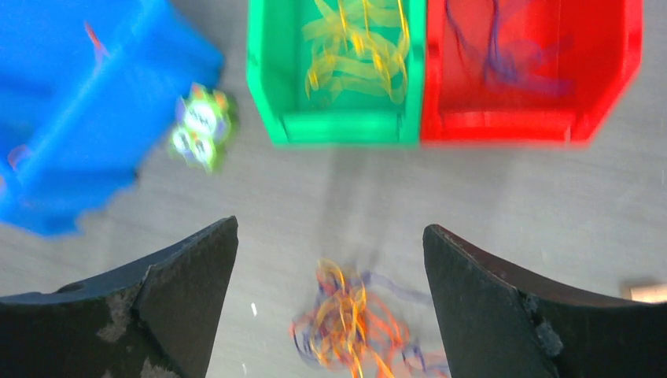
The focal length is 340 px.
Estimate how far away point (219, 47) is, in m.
0.32
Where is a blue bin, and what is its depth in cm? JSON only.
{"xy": [86, 110], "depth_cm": 23.8}
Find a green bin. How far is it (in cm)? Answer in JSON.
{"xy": [362, 121], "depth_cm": 25.7}
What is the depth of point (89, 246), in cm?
36.2
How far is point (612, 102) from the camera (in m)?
0.21
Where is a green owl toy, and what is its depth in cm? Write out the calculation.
Location: (202, 131)
Endpoints: (188, 163), (214, 90)
Span in pixels = sqrt((214 - 188)**2 + (163 - 90)**2) = 77 px
Actual span ~ 7.2 cm
Depth = focal length * actual span / span in pixels = 340 * 7.2 / 77 = 31.8 cm
